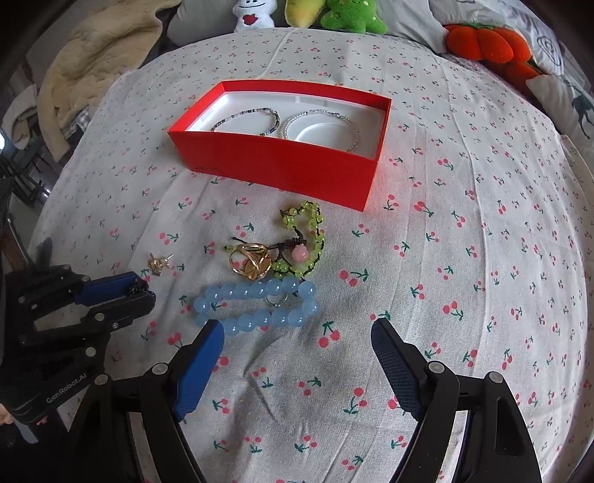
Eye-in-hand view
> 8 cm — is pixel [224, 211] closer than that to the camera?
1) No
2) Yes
1
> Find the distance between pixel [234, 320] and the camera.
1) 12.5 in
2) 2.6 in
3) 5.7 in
3
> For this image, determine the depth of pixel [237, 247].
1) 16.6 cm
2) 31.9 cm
1
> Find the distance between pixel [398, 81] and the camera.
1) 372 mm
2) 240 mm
2
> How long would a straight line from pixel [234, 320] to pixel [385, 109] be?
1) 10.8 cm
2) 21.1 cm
2
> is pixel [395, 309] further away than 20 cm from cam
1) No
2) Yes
1
